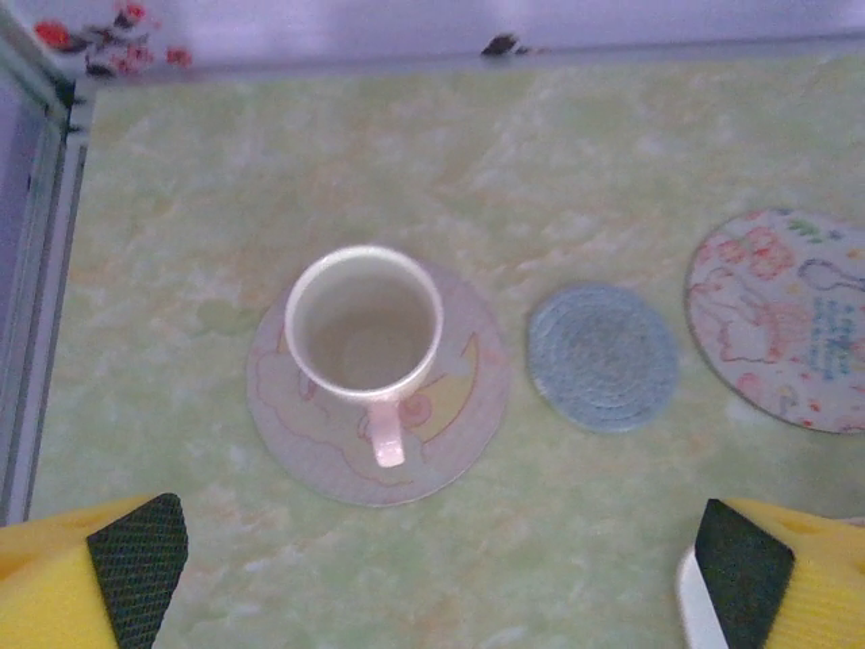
> Would packing the pale pink handled cup away shrink the tally of items left of the gripper in the camera's view?
1) yes
2) no
1
> From the camera's view, to sweep the pale pink handled cup away from the gripper, do you sweep to the right?
1) yes
2) no
2
